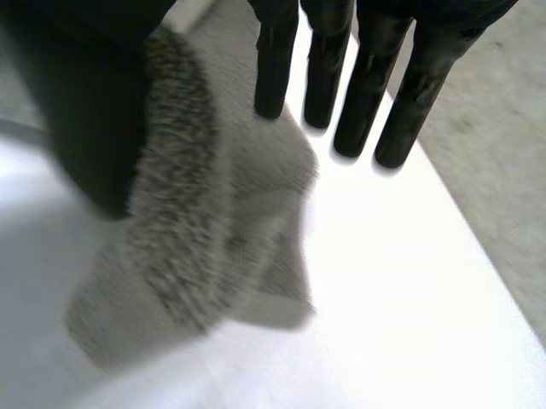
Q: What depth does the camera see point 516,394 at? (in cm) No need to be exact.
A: 39 centimetres
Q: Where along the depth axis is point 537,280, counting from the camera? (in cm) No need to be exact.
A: 53 centimetres
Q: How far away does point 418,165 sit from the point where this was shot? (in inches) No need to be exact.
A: 21 inches
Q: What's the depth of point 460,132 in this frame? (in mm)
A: 552 millimetres
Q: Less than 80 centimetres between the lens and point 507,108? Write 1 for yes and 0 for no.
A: 1
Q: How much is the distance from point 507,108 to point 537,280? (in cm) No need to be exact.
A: 28 centimetres
